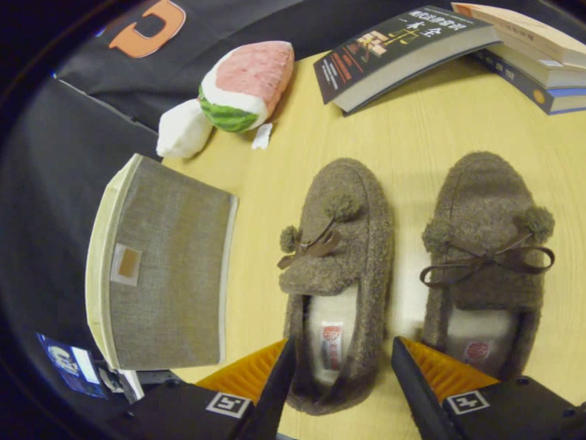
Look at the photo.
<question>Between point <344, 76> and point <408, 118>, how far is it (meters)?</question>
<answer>Just about 0.11 meters.</answer>
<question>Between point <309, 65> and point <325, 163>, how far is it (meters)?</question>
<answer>Just about 0.36 meters.</answer>
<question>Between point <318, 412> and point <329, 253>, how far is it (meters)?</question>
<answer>Just about 0.13 meters.</answer>
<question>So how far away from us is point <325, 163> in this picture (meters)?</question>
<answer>I'd say 0.27 meters.</answer>
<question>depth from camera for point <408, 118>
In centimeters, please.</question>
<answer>Estimated at 23 centimeters.</answer>
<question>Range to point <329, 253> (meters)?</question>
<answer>Maybe 0.15 meters.</answer>
